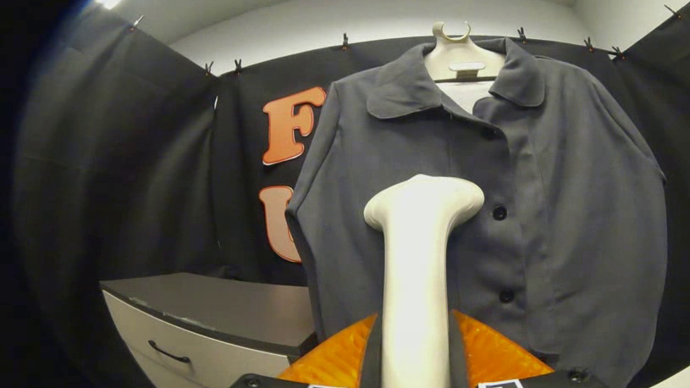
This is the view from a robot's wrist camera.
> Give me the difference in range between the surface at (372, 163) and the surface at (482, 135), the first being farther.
4.4 cm
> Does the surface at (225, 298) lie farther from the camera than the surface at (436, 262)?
yes
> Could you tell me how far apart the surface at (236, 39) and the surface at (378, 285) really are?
229.3 cm
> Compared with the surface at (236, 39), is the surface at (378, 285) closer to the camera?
yes
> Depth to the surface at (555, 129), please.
24.4 cm
